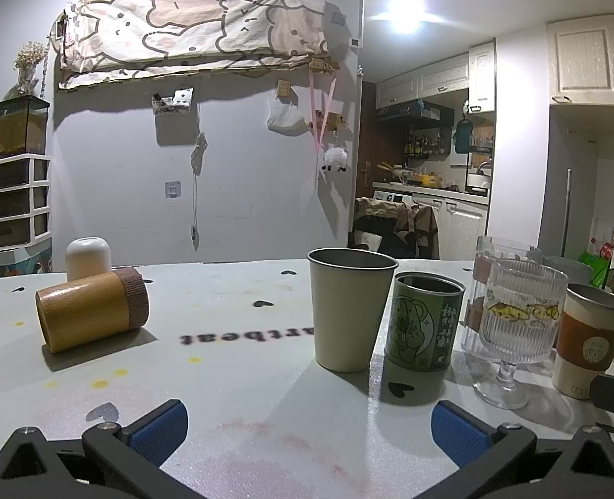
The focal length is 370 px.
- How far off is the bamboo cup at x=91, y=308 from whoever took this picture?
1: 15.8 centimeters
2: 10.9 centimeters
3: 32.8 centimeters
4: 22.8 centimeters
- 3: 32.8 centimeters
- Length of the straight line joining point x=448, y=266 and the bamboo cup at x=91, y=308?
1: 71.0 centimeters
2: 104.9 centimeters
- 1: 71.0 centimeters
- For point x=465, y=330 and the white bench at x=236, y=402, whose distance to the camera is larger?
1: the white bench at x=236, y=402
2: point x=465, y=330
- 2: point x=465, y=330
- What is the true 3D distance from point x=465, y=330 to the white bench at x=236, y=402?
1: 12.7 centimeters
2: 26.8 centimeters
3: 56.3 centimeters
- 2: 26.8 centimeters
